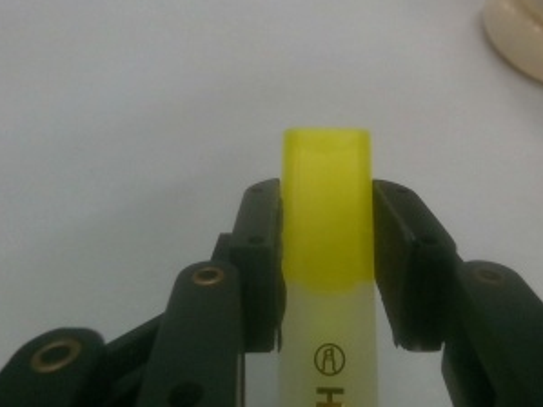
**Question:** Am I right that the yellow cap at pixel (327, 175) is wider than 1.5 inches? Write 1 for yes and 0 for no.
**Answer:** 0

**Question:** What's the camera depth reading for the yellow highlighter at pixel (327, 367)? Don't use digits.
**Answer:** three inches

